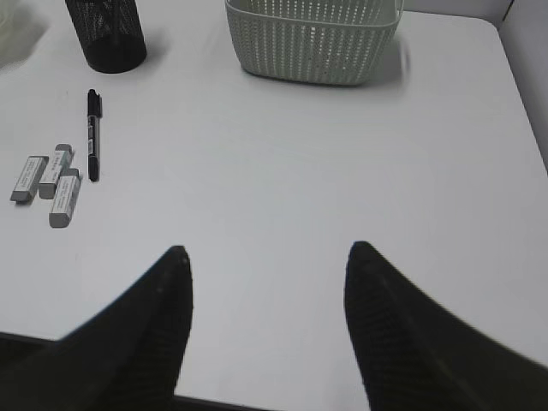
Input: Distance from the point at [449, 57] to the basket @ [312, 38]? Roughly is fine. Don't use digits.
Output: nine inches
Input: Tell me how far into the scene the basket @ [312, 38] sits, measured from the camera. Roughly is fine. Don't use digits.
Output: nineteen inches
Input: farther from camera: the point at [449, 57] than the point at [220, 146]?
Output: yes
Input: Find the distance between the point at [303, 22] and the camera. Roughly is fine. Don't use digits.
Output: eighteen inches
